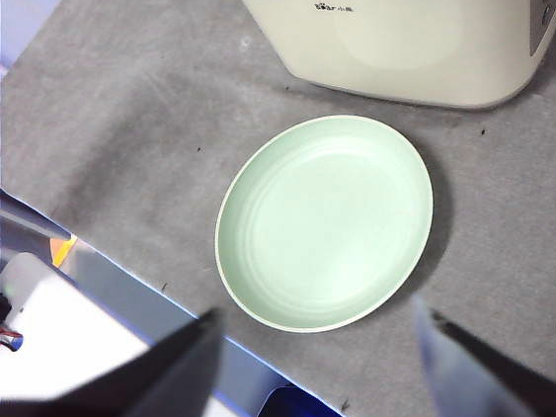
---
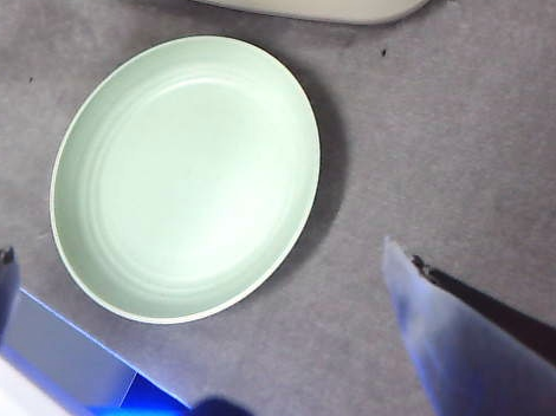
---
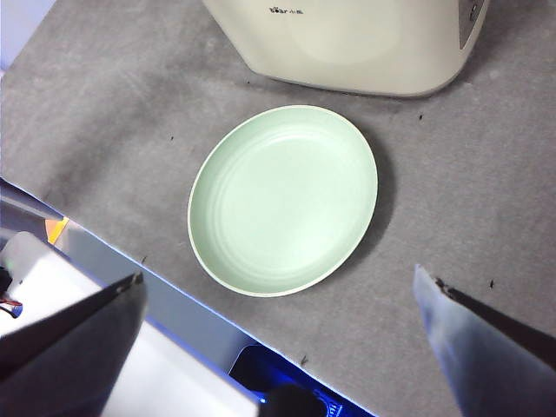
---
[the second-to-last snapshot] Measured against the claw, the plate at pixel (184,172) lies left.
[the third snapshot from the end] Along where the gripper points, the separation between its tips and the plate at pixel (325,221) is 0.25 metres.
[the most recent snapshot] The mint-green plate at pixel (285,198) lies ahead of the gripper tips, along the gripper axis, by 0.25 metres.
